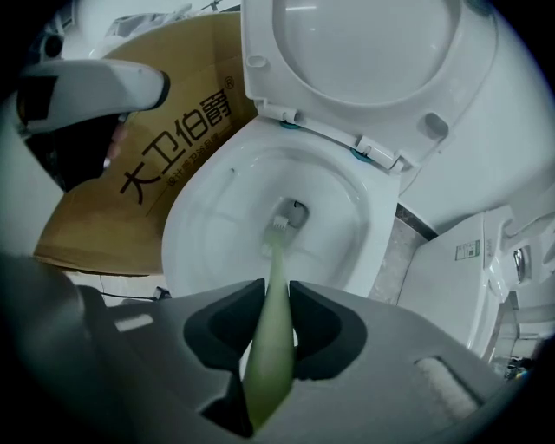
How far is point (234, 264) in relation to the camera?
0.266m

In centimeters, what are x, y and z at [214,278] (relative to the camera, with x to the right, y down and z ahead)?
(-11.7, 11.3, 21.9)

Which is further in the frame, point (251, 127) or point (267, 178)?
point (267, 178)

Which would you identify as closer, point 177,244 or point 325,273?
point 177,244

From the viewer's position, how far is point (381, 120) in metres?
0.140

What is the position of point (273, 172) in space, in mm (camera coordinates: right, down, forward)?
(-10, -117, 324)

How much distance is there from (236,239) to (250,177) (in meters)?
0.153

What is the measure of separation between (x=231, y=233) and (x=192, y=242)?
9.6 cm

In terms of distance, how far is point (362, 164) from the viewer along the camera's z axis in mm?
212

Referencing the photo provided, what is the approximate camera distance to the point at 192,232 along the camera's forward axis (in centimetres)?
21.8

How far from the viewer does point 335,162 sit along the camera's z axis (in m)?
0.230

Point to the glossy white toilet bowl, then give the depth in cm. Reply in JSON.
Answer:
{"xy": [187, 230], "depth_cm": 20.7}

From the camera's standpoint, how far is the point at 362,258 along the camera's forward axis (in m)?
0.165

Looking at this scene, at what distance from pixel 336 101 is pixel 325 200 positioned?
213mm

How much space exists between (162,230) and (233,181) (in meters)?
0.255

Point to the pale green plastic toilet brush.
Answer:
(267, 347)

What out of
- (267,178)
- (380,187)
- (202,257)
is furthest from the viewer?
(267,178)

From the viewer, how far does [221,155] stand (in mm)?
239

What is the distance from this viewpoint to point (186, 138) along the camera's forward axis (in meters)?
0.244
